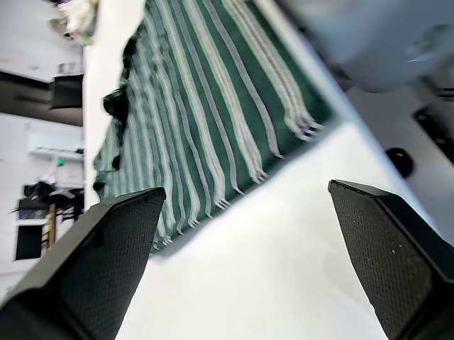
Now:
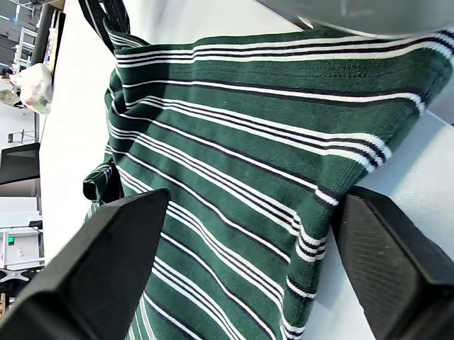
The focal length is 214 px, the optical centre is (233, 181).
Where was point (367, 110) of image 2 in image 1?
moved
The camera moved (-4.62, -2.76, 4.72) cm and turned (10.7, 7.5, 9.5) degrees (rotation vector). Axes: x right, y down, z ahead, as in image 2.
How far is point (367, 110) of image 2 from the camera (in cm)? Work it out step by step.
In image 1: it moved, so can't triangulate
Depth by eye ~ 8.2 cm
